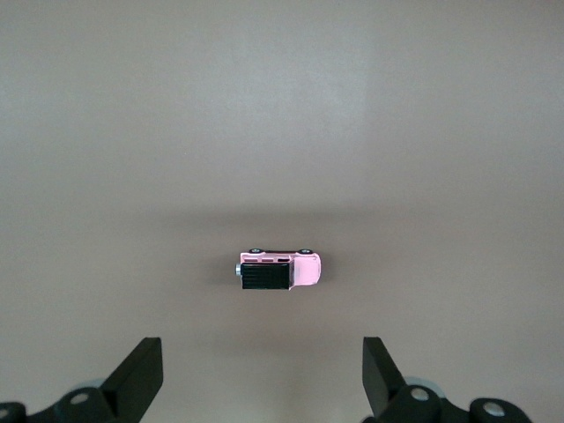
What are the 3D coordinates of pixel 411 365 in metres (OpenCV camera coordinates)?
(0.218, 0.259, 0.585)

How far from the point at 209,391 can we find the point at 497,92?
66.6 centimetres

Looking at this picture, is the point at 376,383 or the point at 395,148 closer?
the point at 376,383

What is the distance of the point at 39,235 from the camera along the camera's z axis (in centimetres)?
53.4

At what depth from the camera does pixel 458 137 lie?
50.5 cm

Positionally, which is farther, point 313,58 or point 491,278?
point 491,278

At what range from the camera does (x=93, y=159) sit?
20.07 inches

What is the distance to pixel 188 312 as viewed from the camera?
1.848 feet

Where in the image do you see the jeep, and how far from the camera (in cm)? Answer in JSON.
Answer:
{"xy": [280, 270], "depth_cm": 50.7}

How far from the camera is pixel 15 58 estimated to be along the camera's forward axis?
1.576 ft

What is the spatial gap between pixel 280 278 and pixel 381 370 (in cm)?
38.9

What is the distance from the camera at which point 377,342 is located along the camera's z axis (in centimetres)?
16.2

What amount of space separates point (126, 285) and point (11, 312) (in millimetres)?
201

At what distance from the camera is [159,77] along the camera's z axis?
486 mm

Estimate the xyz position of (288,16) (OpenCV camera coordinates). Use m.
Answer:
(0.005, -0.275, 0.468)

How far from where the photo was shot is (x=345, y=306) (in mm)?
561

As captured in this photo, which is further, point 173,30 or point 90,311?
point 90,311

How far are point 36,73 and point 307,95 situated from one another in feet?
1.278
